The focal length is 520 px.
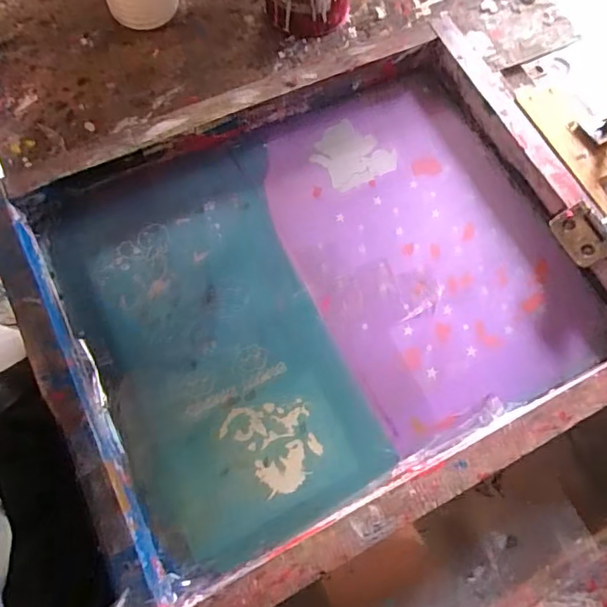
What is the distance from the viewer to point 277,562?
418mm

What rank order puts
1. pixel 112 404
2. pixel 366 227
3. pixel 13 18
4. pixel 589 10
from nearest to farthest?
1. pixel 112 404
2. pixel 366 227
3. pixel 13 18
4. pixel 589 10

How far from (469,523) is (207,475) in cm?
23.8

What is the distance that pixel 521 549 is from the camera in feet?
1.510

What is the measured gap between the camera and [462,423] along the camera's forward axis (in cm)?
48.7

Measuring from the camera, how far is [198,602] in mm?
412

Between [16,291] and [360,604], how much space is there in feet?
1.345

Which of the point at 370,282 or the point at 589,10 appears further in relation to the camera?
the point at 589,10

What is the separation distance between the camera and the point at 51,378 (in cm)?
46.0

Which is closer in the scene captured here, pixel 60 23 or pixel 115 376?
pixel 115 376

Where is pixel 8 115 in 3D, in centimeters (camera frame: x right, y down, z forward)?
(-32.5, -20.8, 58.1)

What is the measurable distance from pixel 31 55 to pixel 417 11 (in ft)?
1.550

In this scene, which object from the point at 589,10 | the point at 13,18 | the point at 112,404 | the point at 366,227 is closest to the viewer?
the point at 112,404

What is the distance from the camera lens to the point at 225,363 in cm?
50.7

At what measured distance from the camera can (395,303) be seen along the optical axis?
52.9 cm

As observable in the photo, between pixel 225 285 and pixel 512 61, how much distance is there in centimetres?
46.1

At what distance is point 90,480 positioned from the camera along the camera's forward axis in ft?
1.404

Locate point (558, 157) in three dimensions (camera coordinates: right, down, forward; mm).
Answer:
(275, -157, 541)

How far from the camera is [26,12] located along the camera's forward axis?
0.615m

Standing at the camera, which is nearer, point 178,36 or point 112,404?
point 112,404

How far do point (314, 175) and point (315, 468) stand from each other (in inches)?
12.16

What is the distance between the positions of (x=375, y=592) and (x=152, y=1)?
0.660 meters

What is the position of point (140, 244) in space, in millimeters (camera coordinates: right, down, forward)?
(-166, -61, 538)
